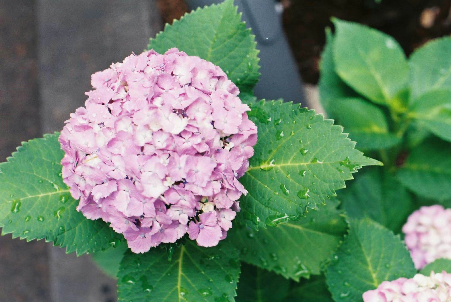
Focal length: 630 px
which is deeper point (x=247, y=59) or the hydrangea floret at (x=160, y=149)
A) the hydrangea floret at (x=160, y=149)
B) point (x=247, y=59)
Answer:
B) point (x=247, y=59)
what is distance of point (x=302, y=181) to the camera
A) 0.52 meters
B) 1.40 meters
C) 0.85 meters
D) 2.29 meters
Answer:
A) 0.52 meters
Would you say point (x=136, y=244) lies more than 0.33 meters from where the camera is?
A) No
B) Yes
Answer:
B) Yes
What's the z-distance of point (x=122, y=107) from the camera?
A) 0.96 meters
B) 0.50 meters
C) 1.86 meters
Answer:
B) 0.50 meters
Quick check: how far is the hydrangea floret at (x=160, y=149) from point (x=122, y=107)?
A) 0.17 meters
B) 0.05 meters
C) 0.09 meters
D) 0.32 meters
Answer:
B) 0.05 meters
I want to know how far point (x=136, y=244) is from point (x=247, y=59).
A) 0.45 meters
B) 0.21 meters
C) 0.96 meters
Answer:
B) 0.21 meters
